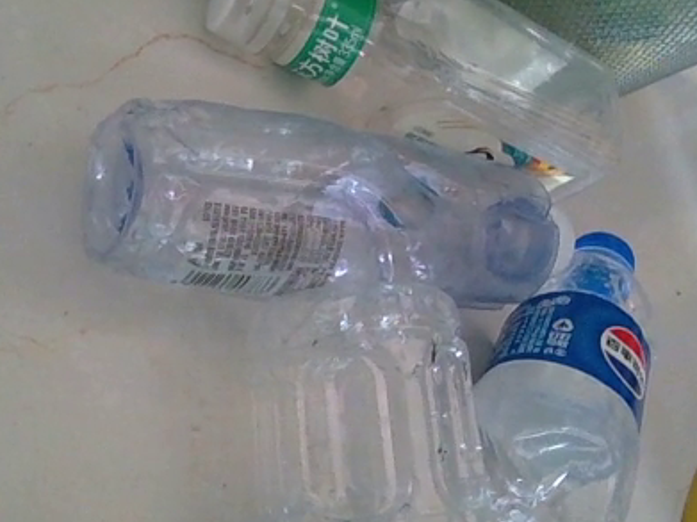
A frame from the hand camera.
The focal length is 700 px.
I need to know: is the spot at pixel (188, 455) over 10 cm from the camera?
yes
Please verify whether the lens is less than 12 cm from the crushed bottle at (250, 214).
no
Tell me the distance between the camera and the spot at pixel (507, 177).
About 24.7 cm.
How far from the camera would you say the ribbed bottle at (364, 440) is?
About 17.6 cm.
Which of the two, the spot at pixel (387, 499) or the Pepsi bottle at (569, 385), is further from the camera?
the Pepsi bottle at (569, 385)
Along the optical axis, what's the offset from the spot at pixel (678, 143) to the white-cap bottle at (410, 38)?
Looks like -23.3 cm.
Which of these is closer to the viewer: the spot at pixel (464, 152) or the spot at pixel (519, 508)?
The nearer one is the spot at pixel (519, 508).
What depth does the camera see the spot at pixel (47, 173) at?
That's 19.2 cm.
